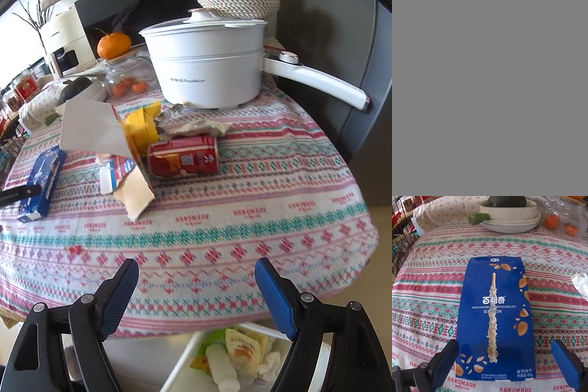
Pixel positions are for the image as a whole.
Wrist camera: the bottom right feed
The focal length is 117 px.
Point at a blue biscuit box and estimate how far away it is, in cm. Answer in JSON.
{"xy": [495, 314], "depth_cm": 13.3}
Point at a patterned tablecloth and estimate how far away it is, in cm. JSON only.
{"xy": [548, 269], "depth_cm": 19.7}
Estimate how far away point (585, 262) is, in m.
0.211
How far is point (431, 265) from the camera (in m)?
0.203
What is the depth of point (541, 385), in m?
0.121
